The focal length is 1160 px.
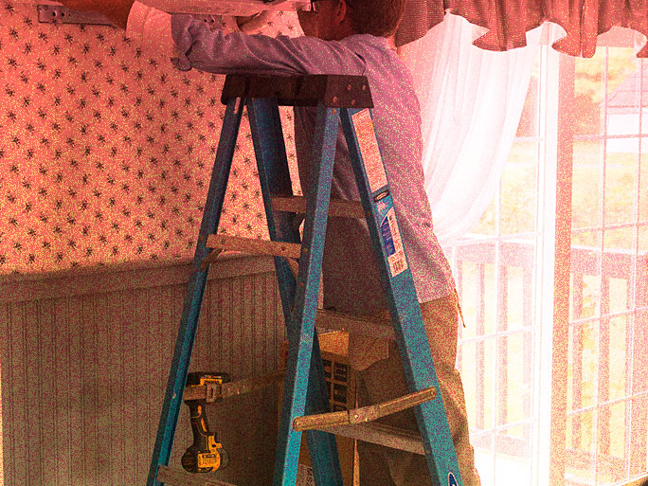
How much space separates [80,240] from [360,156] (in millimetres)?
928

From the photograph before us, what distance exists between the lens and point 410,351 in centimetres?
268

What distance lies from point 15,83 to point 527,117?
2.16 meters

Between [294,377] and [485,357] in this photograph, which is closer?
[294,377]

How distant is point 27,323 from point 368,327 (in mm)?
950

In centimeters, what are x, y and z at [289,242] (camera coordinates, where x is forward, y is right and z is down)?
(272, -8, 0)

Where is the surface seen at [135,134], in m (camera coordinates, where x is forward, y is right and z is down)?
(3.23, -0.52, -0.30)

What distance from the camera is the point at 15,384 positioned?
121 inches

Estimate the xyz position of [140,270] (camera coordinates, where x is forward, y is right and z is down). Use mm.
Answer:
(3268, -512, 77)

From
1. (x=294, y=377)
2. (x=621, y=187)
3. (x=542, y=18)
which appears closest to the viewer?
(x=294, y=377)

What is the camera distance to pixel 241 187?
350 cm

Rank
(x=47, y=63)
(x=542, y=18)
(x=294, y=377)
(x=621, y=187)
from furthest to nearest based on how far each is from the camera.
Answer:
(x=621, y=187), (x=542, y=18), (x=47, y=63), (x=294, y=377)

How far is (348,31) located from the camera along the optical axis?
2.93 m

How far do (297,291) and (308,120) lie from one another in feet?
1.59

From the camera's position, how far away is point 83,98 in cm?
311

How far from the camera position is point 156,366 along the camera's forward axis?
3370 mm

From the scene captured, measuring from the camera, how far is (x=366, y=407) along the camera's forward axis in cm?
256

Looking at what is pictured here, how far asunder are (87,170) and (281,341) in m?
0.85

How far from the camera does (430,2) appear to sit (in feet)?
12.5

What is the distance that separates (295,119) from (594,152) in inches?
89.4

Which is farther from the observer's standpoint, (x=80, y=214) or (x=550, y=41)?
(x=550, y=41)

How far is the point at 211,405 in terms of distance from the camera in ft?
11.4
